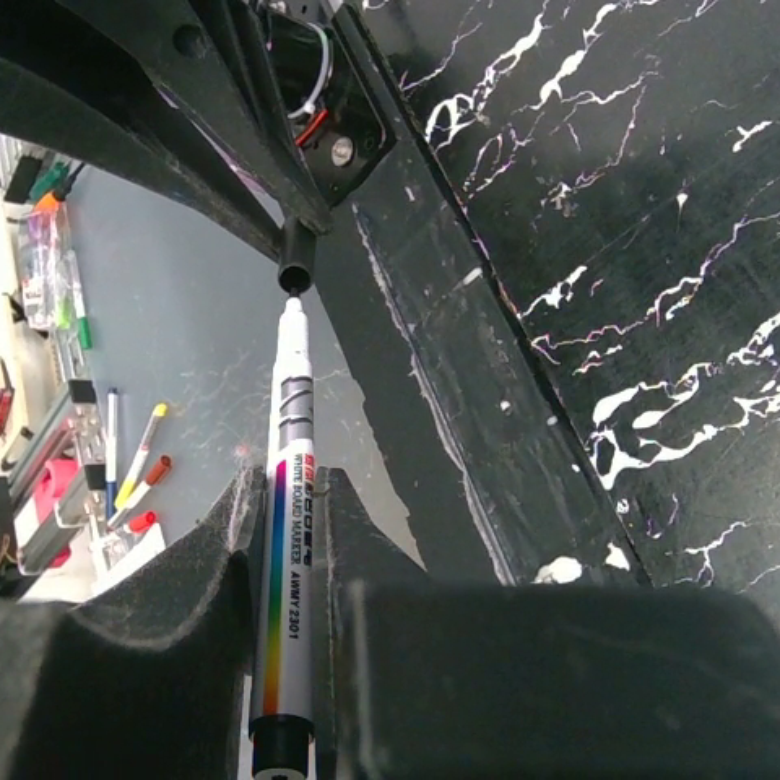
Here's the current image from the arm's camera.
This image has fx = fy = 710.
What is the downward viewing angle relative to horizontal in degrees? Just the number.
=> 46
